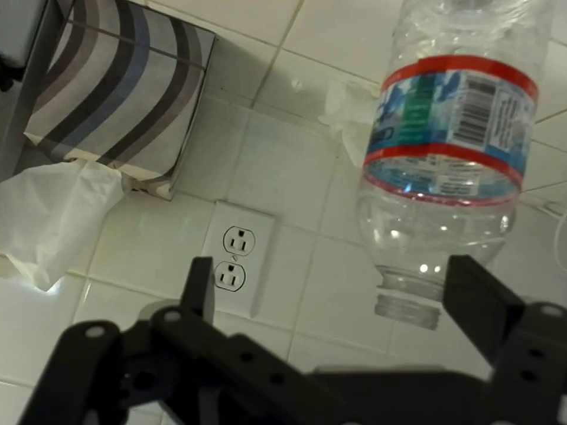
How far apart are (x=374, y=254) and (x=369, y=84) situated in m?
0.232

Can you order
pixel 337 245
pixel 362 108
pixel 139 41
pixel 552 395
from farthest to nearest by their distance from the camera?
pixel 337 245 → pixel 362 108 → pixel 139 41 → pixel 552 395

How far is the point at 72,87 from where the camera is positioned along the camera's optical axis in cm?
33.0

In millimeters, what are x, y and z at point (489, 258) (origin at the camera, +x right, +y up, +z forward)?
(80, -18, 176)

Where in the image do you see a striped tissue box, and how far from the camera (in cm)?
(124, 88), 33.9 cm

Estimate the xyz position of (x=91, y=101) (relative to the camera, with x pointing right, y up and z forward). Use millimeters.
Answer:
(-151, 87, 332)

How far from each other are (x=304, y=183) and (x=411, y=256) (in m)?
0.321

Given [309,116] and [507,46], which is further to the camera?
[309,116]

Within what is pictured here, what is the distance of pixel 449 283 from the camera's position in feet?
0.529

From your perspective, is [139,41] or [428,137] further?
[139,41]

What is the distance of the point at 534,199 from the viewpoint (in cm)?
53.8

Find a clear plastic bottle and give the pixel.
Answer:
[452,130]

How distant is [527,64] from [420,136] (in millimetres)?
49

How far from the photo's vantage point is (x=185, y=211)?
1.488 feet

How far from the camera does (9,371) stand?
394 millimetres

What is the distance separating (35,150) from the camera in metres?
0.375

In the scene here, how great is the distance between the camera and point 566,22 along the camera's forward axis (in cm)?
26.5

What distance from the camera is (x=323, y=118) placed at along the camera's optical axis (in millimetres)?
393

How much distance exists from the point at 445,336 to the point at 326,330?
143 millimetres
